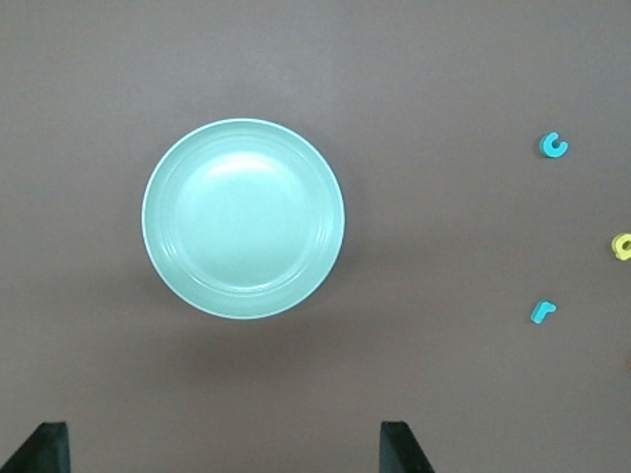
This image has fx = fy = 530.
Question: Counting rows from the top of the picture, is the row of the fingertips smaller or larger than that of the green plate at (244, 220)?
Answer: Larger

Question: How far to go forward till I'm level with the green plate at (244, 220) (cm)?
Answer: Approximately 37.3 cm

